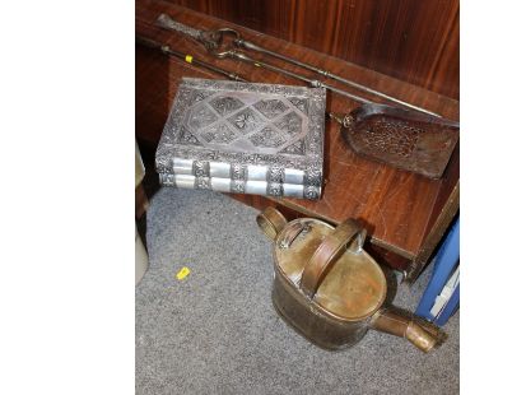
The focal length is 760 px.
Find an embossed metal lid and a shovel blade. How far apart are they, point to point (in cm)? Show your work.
Embossed metal lid: at (245, 138), depth ≈ 146.4 cm
Shovel blade: at (401, 138), depth ≈ 154.0 cm
Offset in the image plane ≈ 31.1 cm
Depth offset = 154.0 - 146.4 = 7.6 cm
Straight-line distance = sqrt(offset in the image plane^2 + depth offset^2) = sqrt(31.1^2 + 7.6^2) = 32.0 cm
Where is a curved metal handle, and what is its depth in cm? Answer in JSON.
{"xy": [330, 255], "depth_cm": 126.5}
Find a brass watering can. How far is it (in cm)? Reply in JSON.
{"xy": [334, 284], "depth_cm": 135.5}
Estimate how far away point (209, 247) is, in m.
1.647
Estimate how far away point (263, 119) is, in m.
1.497
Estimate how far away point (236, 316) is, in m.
1.554
